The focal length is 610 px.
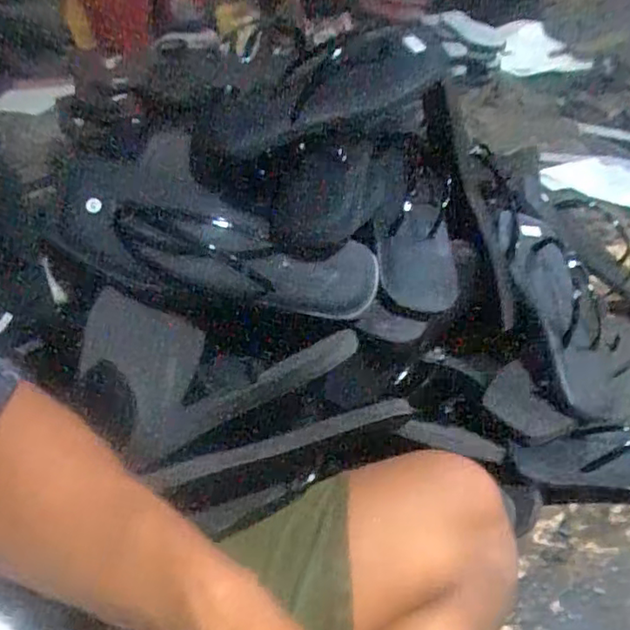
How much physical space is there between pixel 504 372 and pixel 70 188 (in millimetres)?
418

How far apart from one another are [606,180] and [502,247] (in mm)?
588

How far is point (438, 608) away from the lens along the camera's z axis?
0.380 meters

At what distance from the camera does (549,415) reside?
1.876ft

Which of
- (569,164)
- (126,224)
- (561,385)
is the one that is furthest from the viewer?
(569,164)

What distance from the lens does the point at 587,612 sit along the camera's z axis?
0.525 m

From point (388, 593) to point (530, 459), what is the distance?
23.6 cm

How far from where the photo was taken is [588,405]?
1.878 ft

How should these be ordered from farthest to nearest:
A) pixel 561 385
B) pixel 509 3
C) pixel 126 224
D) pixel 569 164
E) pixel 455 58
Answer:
pixel 509 3 > pixel 455 58 > pixel 569 164 > pixel 561 385 > pixel 126 224

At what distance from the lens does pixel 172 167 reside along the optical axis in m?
0.532

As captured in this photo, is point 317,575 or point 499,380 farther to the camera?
point 499,380

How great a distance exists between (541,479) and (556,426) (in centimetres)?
5.0

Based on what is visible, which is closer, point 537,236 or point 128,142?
point 128,142

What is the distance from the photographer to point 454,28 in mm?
1416

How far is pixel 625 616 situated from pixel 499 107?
1.167m

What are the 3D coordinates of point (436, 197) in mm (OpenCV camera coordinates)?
(108, -105, 538)

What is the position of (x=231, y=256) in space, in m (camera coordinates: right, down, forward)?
(-0.063, -0.045, 0.461)

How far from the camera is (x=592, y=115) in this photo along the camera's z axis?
1399 millimetres

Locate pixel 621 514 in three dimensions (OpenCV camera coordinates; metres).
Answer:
(0.299, 0.195, 0.593)

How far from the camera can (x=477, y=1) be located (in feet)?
5.998

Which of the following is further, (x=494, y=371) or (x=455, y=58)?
(x=455, y=58)

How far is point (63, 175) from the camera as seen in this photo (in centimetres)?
47.3

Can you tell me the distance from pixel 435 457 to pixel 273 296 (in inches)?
6.69
